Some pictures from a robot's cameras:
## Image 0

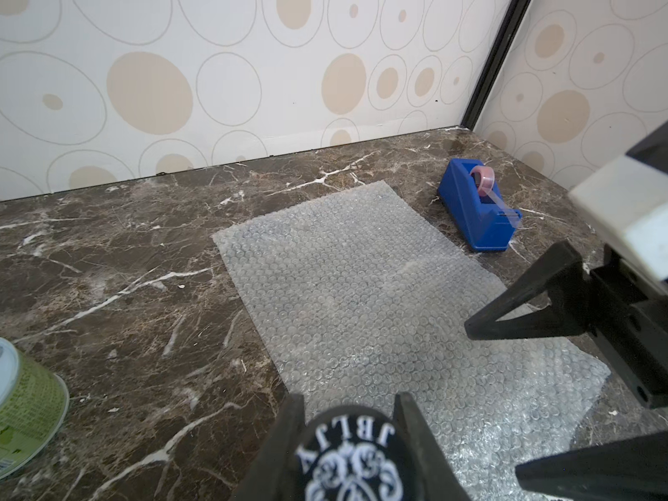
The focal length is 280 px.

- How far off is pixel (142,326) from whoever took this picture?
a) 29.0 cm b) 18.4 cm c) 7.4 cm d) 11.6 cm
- a
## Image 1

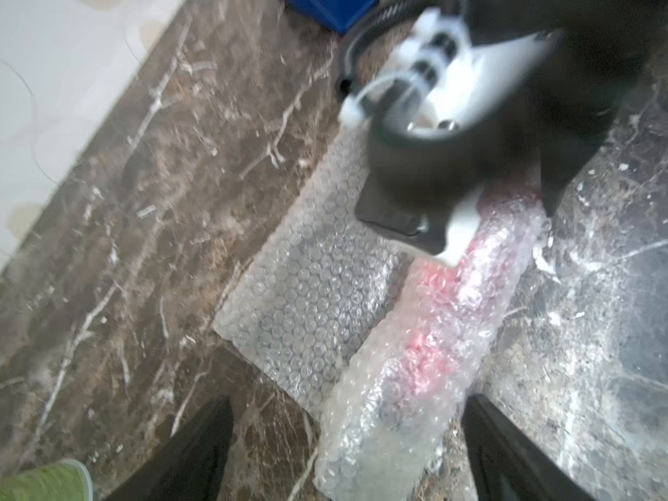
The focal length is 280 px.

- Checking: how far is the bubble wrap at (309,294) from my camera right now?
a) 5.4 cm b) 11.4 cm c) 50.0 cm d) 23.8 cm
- d
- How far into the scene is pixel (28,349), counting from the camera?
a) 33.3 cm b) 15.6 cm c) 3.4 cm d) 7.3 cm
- a
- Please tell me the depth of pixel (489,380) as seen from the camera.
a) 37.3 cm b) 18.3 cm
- b
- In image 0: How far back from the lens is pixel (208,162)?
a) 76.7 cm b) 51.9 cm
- b
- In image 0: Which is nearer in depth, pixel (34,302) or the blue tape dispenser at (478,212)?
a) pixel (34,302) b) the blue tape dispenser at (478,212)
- a
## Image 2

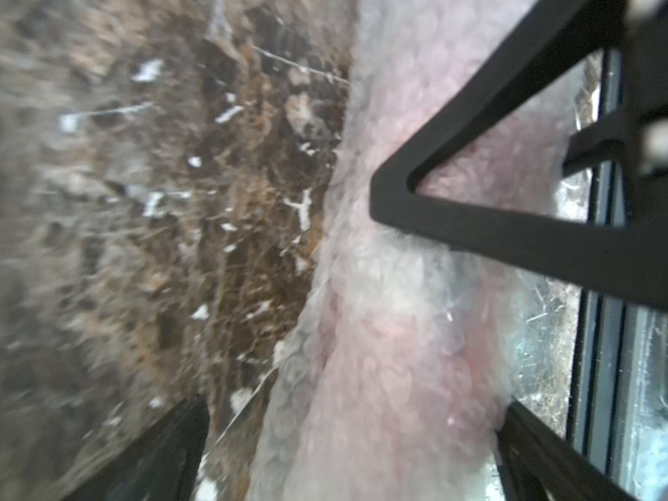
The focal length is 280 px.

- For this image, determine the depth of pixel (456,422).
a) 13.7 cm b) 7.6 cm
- b
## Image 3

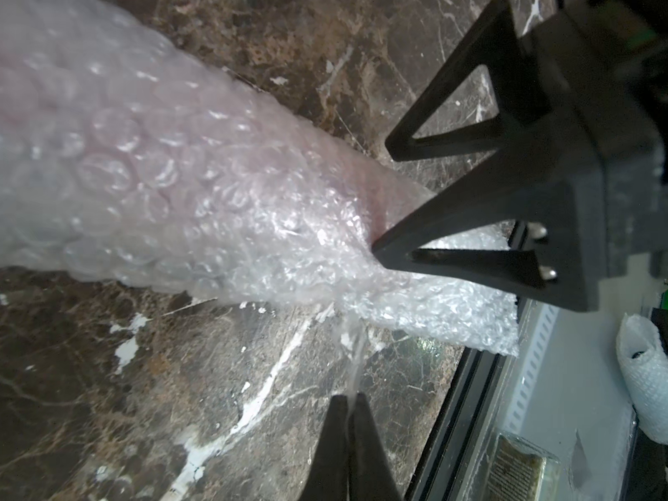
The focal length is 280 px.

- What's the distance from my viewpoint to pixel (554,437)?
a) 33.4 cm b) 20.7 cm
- a
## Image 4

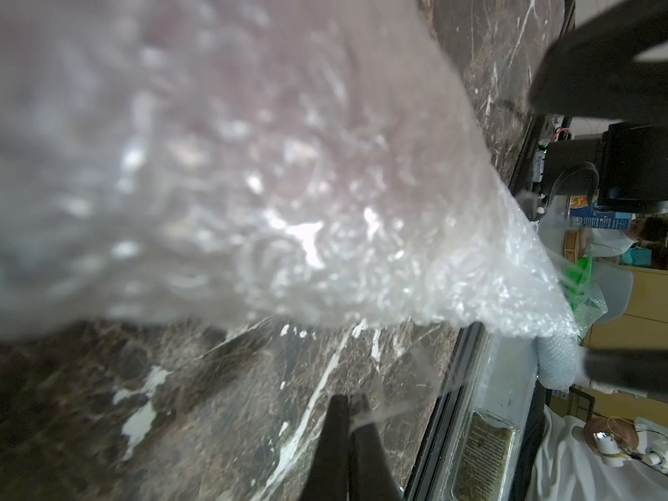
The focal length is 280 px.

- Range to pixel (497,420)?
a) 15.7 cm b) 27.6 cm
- b
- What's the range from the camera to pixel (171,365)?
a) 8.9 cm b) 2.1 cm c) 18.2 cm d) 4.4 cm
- a
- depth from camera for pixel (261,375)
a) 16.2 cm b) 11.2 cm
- b
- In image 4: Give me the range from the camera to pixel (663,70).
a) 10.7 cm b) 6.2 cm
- b
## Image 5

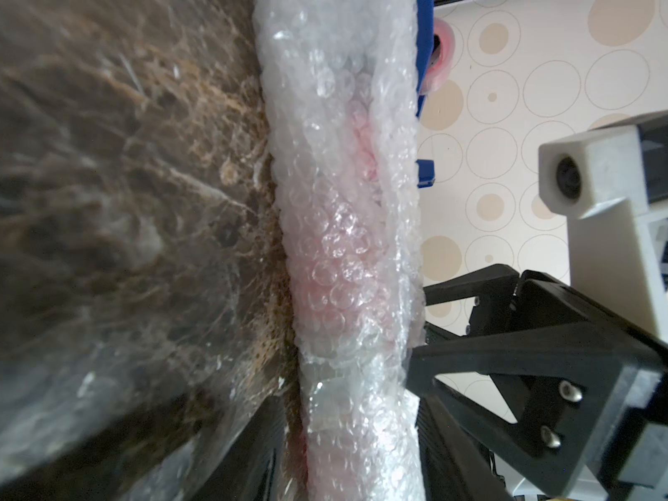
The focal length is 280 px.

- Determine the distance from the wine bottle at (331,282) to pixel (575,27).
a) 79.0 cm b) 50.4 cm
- a
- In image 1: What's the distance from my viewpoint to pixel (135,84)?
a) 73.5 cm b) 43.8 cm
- b
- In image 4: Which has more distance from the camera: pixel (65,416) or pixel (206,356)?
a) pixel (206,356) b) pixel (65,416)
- a
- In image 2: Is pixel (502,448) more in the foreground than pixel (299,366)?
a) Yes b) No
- a
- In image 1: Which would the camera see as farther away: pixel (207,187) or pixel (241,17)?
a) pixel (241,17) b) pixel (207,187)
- a
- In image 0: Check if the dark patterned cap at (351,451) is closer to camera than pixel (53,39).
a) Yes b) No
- a
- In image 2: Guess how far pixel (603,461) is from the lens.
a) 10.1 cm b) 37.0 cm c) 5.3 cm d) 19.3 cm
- d
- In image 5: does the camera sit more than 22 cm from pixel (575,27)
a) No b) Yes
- b
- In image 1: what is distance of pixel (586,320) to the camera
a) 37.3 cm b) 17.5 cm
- b
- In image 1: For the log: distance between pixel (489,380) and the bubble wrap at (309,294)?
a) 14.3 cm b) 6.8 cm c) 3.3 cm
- a
